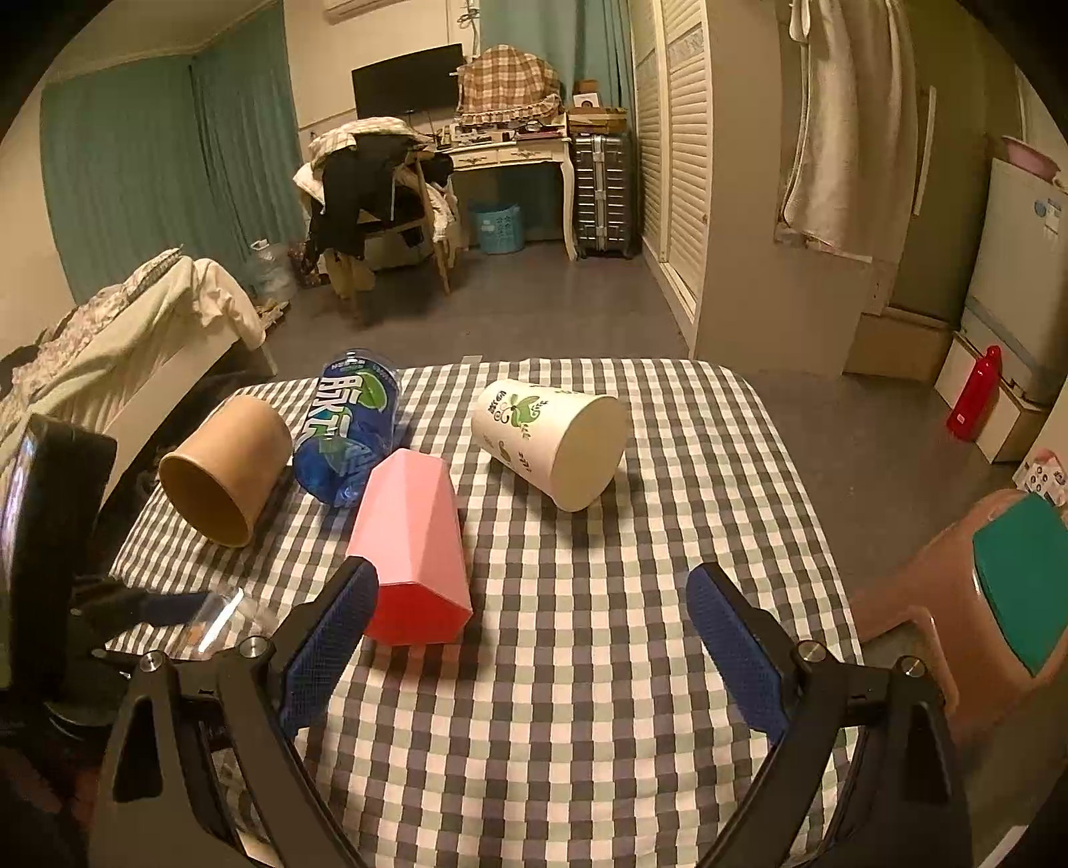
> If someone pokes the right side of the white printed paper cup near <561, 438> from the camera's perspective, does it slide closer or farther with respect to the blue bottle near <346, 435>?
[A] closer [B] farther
[A] closer
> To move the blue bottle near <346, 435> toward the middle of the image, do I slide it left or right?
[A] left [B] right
[B] right
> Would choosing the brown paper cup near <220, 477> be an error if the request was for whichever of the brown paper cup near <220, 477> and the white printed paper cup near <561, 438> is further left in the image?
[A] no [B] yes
[A] no
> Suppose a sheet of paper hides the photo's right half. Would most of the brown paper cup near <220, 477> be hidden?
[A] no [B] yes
[A] no
